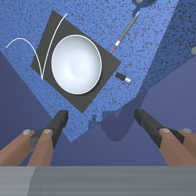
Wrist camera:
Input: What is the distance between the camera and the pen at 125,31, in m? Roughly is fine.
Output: Around 0.36 meters.
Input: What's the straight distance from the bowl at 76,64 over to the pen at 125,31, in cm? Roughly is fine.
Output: Around 19 centimeters.
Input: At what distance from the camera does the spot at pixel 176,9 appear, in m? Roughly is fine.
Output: Around 0.32 meters.
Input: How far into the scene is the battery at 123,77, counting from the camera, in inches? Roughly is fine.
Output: Around 15 inches.
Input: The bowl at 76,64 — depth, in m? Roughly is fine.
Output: Around 0.44 meters.
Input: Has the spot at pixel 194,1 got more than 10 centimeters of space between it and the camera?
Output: Yep.
